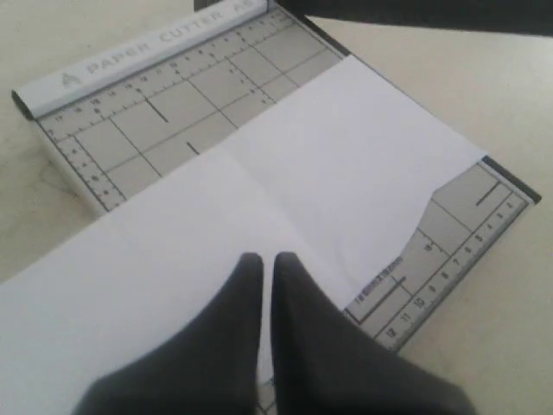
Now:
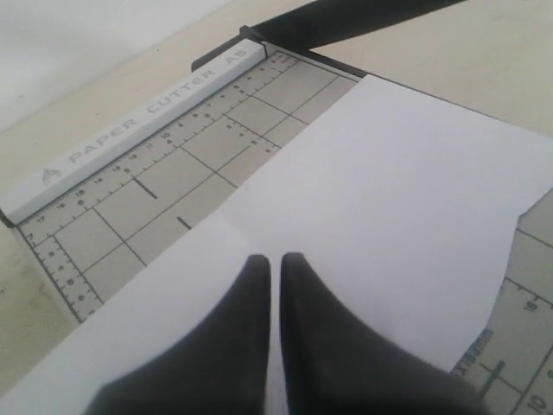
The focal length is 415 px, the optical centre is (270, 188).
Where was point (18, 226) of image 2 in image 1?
[37, 120]
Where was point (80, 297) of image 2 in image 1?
[105, 192]
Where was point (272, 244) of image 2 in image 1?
[263, 180]
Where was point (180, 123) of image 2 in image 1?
[186, 56]
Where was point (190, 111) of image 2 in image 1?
[196, 46]
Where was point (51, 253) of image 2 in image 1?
[73, 151]
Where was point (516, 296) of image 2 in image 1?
[420, 240]
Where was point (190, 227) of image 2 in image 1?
[198, 153]
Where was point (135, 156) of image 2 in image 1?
[145, 78]
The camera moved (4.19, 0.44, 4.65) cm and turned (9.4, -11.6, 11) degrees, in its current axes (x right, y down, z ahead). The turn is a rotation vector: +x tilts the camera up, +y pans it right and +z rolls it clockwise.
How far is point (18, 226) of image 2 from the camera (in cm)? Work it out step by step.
Match in image 1: (37, 120)
Lens distortion: small
Corrected for the turn = (37, 120) rotated by (-9.4, 11.6, -11) degrees = (137, 225)
Parallax in x = 137 - 18 = 119 px
Pixels from centre = 137 - 270 = -133 px
Depth = (focal length × move right - pixels from centre × move ahead) / parallax = (415 × 4.19 - (-133) × 4.65) / 119 = (1738.85 - (-618.45)) / 119 = 2357.3 / 119 = 19.8 cm
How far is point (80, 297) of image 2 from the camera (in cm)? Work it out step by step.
Match in image 1: (105, 192)
Lens distortion: small
Corrected for the turn = (105, 192) rotated by (-9.4, 11.6, -11) degrees = (204, 281)
Parallax in x = 204 - 80 = 124 px
Pixels from centre = 204 - 270 = -66 px
Depth = (focal length × move right - pixels from centre × move ahead) / parallax = (415 × 4.19 - (-66) × 4.65) / 124 = (1738.85 - (-306.9)) / 124 = 2045.75 / 124 = 16.5 cm
